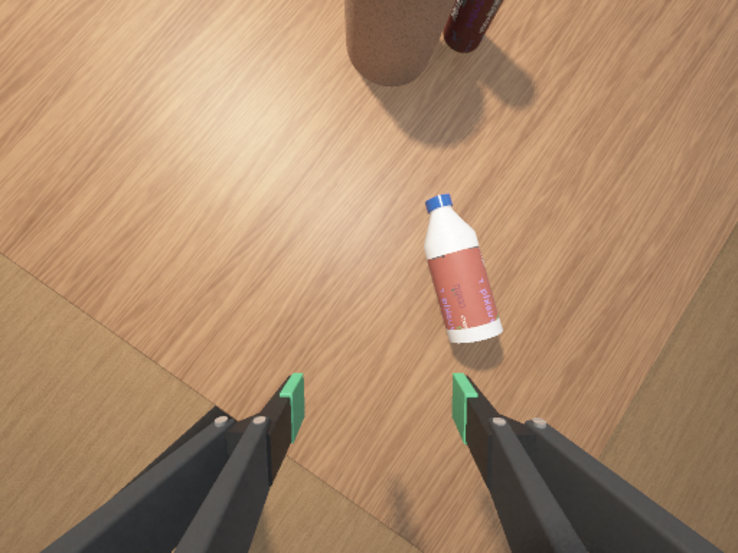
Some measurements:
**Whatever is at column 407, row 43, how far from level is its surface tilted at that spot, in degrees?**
88 deg.

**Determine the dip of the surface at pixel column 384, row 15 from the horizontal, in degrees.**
89 deg.

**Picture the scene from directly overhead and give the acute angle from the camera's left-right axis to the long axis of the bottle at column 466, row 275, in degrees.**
75 deg.

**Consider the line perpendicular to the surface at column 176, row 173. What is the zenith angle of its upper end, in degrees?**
0 deg.

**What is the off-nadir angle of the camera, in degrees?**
7 deg.

